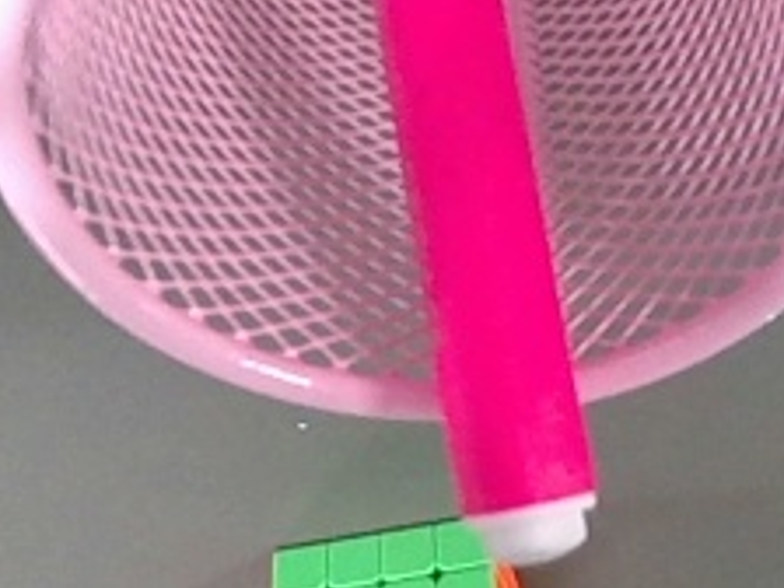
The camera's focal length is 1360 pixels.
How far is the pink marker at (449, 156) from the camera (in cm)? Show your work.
True size ≈ 1.4 cm
Edges: (405, 165), (529, 141)
Size in the image = sqrt((529 - 405)^2 + (165 - 141)^2) = 126 px
Depth = focal length * true size / size in the image = 1360 * 1.4 / 126 = 15.1 cm
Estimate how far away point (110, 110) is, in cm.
14.6
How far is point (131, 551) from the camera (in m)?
0.354
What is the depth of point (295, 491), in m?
0.341
